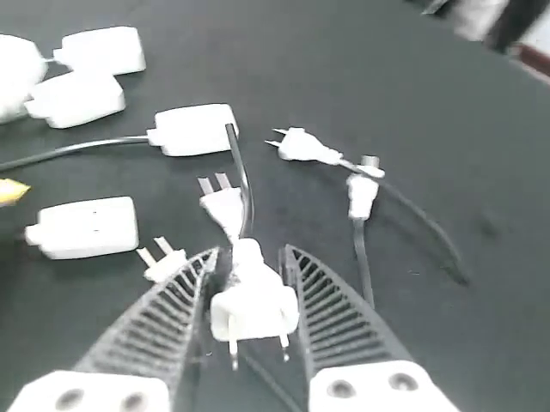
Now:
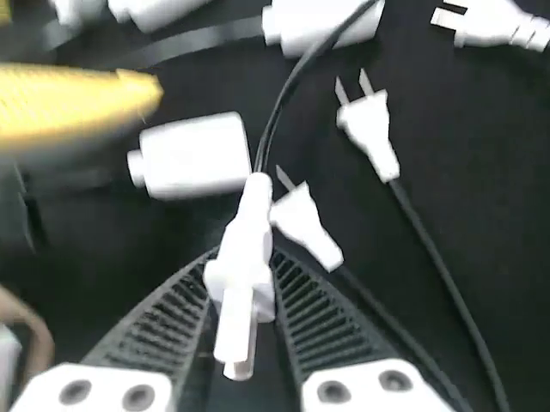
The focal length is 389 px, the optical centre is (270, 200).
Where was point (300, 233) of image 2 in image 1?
hidden
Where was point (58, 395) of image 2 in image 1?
on the gripper
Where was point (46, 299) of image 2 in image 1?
out of view
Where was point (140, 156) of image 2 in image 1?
[40, 227]
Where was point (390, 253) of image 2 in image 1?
hidden
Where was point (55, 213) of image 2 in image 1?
out of view
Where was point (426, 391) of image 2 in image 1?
on the gripper
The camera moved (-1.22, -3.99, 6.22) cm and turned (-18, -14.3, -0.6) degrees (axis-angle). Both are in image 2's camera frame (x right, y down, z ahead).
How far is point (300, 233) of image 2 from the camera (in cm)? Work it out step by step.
Same point in image 1: hidden, so can't triangulate
Depth by eye ≈ 18.1 cm
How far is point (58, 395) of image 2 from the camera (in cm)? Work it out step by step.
Same point in image 1: it moves with the camera, so can't triangulate
Depth by eye ≈ 7.2 cm
